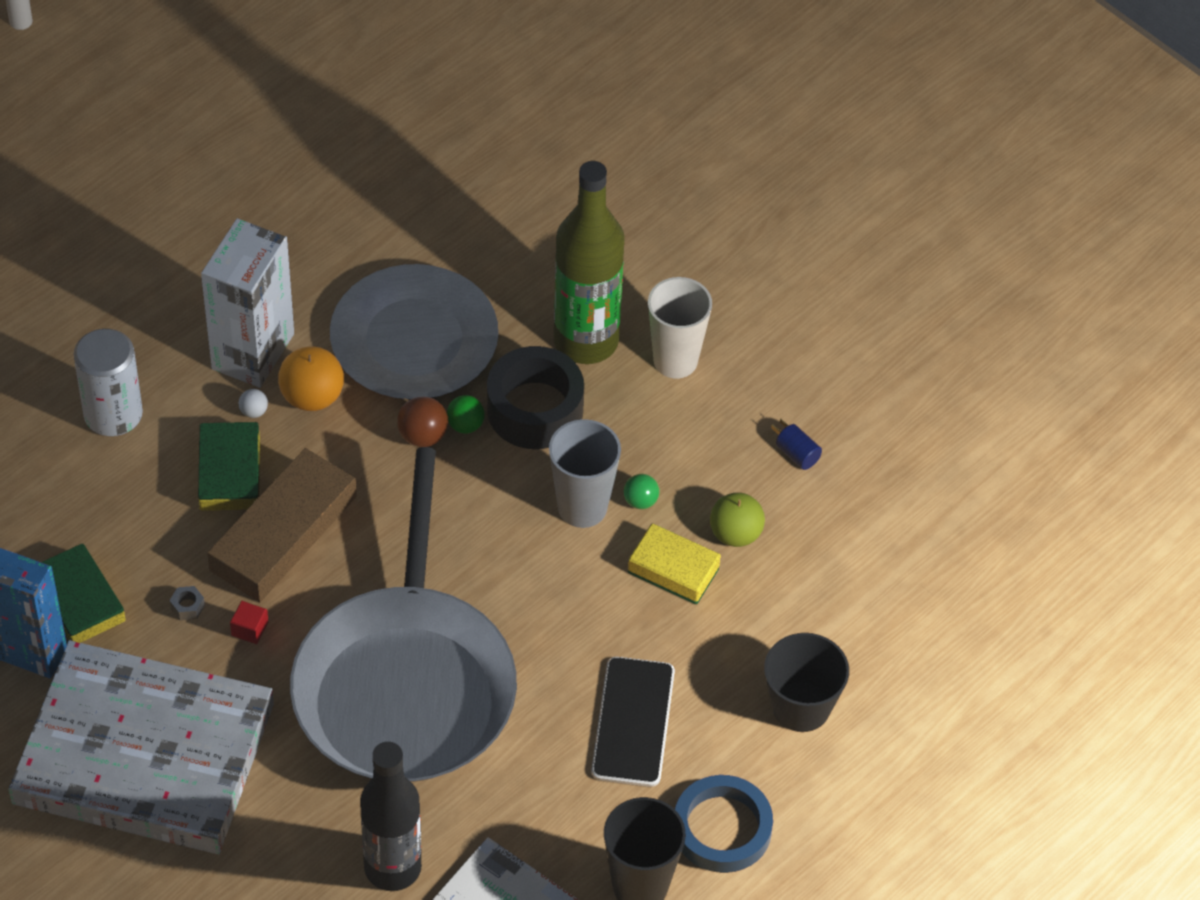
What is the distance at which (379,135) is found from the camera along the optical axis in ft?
13.394

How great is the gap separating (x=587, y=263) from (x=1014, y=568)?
580 mm

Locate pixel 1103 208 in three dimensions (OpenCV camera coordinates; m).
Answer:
(0.600, -0.288, 4.049)

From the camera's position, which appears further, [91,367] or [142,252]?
[142,252]

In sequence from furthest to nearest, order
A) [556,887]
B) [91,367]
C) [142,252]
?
[142,252]
[91,367]
[556,887]

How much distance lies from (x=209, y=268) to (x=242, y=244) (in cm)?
4.8

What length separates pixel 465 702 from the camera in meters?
3.631

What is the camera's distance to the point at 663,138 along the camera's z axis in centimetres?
409.2

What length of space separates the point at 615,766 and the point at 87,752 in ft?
1.816

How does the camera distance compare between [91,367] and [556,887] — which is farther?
[91,367]

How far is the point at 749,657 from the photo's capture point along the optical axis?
367.8 centimetres

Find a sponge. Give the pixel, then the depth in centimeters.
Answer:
(84, 595), 366.8 centimeters

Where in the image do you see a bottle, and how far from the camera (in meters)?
(390, 822), 3.388 meters

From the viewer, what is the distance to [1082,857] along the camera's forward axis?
3.549 metres

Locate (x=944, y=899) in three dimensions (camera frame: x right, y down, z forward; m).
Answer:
(0.357, 0.465, 3.517)

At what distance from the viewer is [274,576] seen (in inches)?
145.51

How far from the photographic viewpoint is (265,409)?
3828 mm

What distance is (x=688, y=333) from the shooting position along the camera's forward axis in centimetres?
380.4

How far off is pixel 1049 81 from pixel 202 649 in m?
1.285
